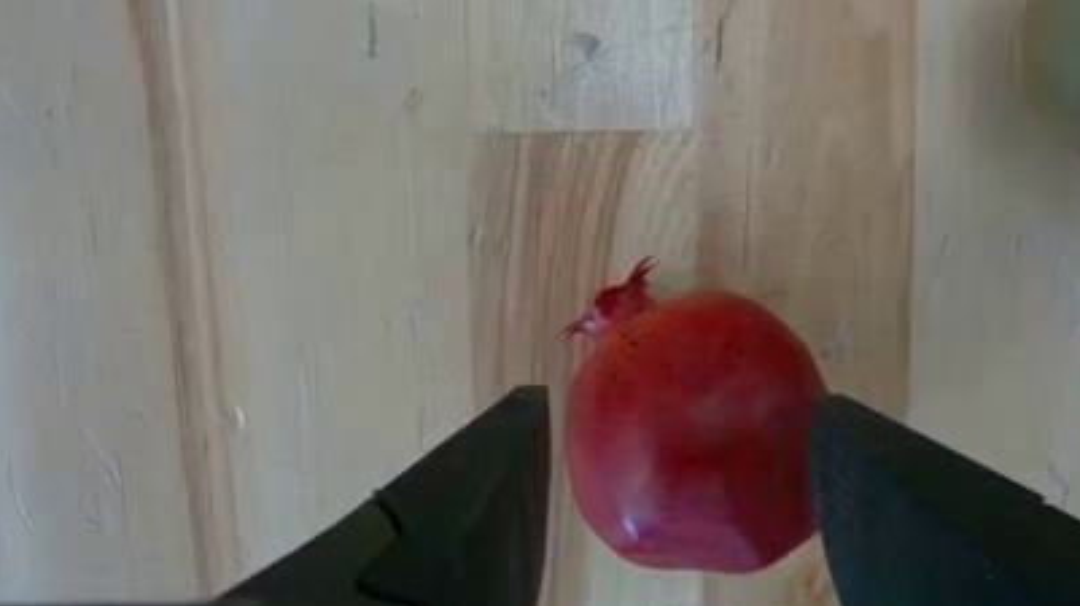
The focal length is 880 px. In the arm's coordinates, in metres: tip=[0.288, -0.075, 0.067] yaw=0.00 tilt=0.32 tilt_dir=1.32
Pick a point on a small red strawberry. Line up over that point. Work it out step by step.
Small red strawberry: pixel (693, 429)
Spot straight below the gripper: (659, 396)
Offset right in the image ≈ 0.005 m
Offset up in the image ≈ -0.005 m
Image right, in the arm's axes = (cos(yaw), sin(yaw)) = (cos(0.00), sin(0.00)) = (1.000, 0.000)
Image up, in the arm's axes = (-sin(yaw), cos(yaw)) = (0.000, 1.000)
Move = offset right × image right + offset up × image up = 0.005 × (1.000, 0.000) + (-0.005) × (0.000, 1.000) = (0.005, -0.005) m
New position = tip + move = (0.288, -0.075) + (0.005, -0.005) = (0.293, -0.080) m
Length of the move = √(0.005² + (-0.005)²) = 0.007 m
Lined up already (within 0.02 m)? 0.007 < 0.02, so yes
